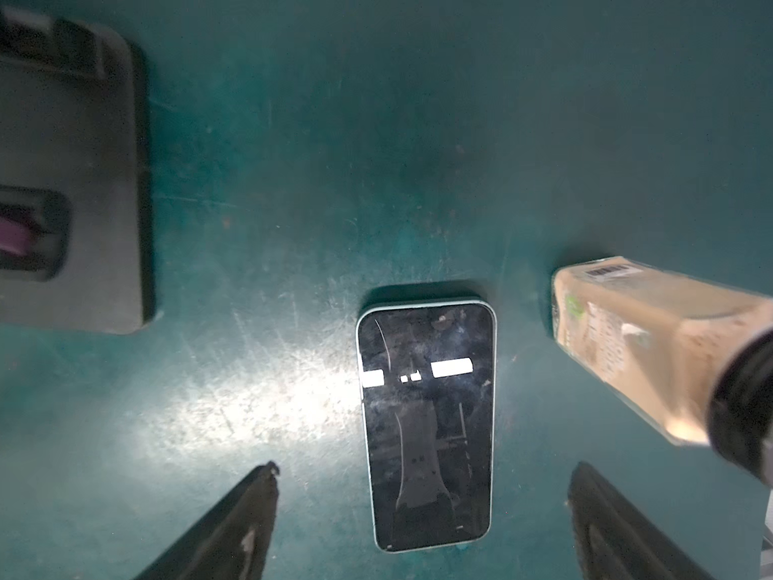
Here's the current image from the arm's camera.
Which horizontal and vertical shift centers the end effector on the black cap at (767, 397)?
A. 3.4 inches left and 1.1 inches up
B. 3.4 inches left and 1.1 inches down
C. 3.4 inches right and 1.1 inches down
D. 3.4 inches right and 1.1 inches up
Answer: D
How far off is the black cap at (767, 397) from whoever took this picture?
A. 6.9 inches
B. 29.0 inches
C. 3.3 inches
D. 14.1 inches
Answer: C
